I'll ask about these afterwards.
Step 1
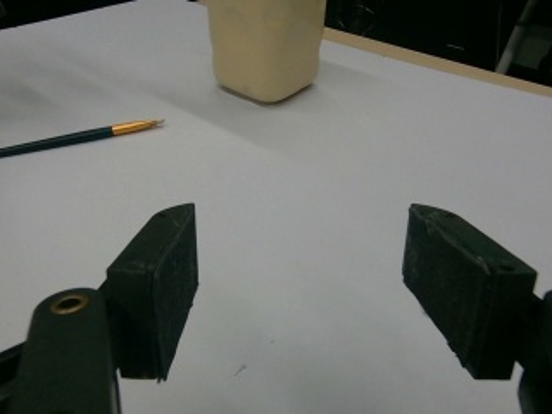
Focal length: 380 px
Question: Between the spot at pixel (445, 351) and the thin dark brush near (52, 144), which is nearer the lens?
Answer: spot at pixel (445, 351)

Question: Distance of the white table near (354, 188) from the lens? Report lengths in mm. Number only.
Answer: 255

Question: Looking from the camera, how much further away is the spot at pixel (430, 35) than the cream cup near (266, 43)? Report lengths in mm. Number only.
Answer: 1341

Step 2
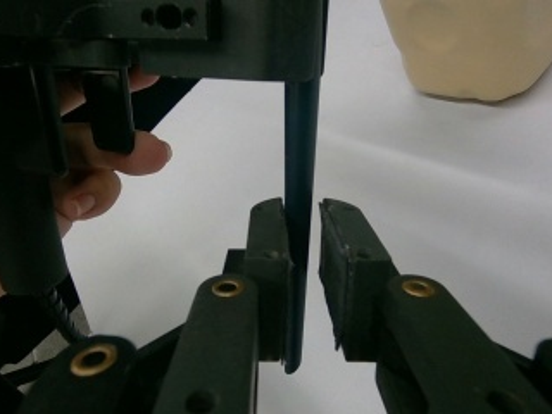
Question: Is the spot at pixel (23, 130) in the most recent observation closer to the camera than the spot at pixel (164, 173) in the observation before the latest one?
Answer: yes

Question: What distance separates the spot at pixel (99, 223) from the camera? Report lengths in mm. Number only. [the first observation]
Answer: 225

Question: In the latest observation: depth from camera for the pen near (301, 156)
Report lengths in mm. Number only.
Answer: 76

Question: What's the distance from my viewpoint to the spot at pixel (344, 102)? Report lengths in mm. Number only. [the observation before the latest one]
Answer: 348

